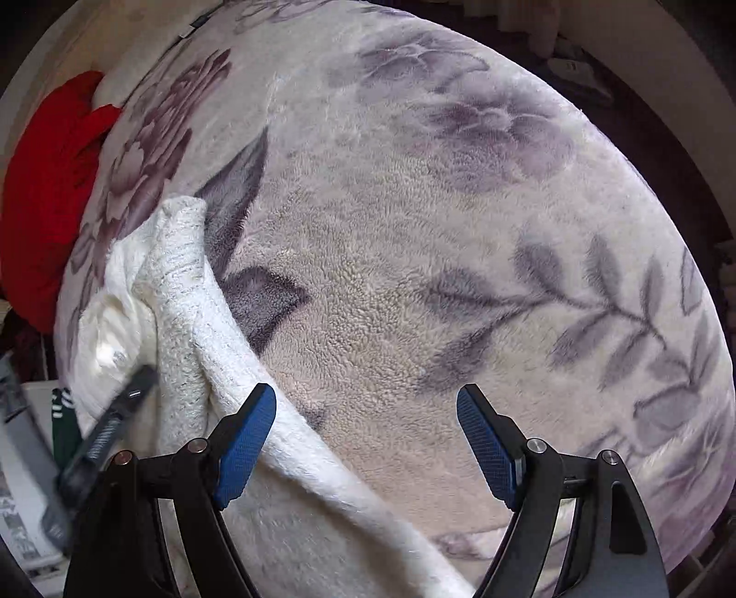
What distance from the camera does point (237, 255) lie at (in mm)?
230

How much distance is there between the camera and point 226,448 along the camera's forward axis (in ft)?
0.232

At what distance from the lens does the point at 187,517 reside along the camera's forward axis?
4.2 centimetres

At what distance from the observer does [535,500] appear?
0.161ft

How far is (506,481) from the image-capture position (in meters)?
0.064

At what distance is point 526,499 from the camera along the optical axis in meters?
0.050

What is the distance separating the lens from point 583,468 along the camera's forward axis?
5.7 centimetres

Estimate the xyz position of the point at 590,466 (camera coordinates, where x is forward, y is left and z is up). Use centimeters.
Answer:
(5.7, -6.8, -4.7)

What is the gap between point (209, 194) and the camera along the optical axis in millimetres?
249

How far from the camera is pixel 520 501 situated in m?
0.054
